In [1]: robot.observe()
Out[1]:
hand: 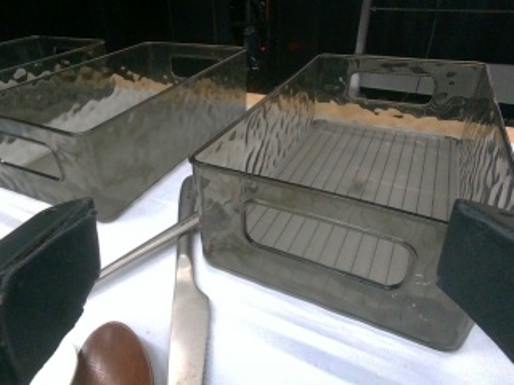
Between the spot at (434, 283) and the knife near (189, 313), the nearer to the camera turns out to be the spot at (434, 283).
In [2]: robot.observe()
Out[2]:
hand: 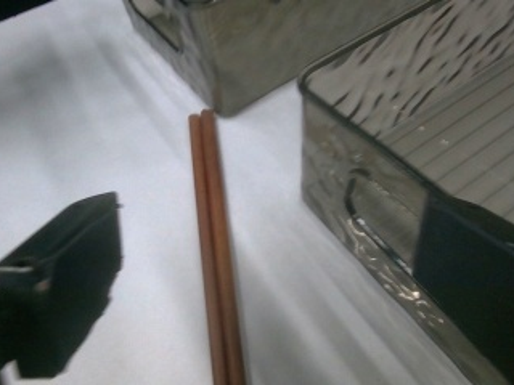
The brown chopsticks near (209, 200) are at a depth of 18.6 centimeters.
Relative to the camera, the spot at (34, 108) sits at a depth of 25.1 centimeters.
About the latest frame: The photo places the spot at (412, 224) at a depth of 11.4 centimeters.
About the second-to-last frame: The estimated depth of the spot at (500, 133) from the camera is 21.7 centimeters.
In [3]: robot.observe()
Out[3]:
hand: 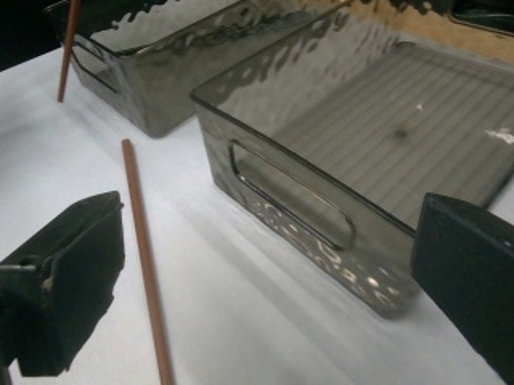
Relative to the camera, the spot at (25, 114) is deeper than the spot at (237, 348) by 15.4 centimeters.
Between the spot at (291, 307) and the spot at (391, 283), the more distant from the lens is the spot at (291, 307).
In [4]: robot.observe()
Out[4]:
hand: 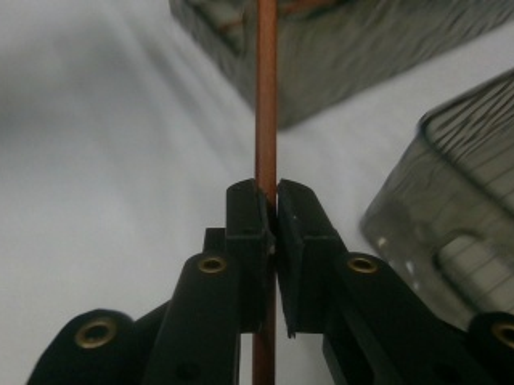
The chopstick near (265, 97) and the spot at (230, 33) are 12.0 centimeters apart.
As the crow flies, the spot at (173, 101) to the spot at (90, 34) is 10.2 centimeters.
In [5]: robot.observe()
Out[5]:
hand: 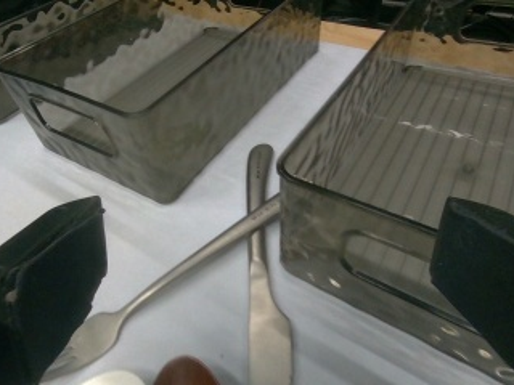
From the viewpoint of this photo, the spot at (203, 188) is 24.9 centimeters away.
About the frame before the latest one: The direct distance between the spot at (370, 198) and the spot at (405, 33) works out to 9.8 centimeters.
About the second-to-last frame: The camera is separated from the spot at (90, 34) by 26.0 centimeters.
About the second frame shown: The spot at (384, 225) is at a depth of 13.0 centimeters.
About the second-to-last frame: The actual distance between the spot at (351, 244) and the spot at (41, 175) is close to 17.7 centimeters.
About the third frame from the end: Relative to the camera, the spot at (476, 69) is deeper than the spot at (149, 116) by 4.5 centimeters.
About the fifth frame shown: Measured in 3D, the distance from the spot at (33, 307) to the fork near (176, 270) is 13.9 centimeters.
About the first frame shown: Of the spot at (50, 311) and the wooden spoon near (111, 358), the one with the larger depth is the wooden spoon near (111, 358).
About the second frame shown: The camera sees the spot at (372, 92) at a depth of 16.4 centimeters.
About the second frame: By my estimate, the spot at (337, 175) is 13.5 centimeters from the camera.
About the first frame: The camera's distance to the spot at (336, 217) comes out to 16.3 centimeters.
